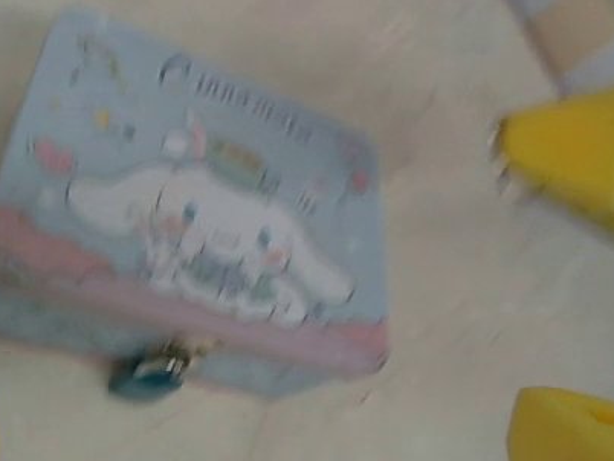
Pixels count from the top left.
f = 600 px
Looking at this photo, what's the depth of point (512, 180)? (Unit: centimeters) 20.4 cm
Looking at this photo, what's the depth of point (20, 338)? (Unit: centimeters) 24.1 cm
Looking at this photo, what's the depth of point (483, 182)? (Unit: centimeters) 52.5 cm
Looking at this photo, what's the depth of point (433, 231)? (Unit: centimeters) 45.4 cm
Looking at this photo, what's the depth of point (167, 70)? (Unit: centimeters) 25.8 cm
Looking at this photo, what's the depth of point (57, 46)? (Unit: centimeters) 22.8 cm
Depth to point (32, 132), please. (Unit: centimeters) 20.7 cm
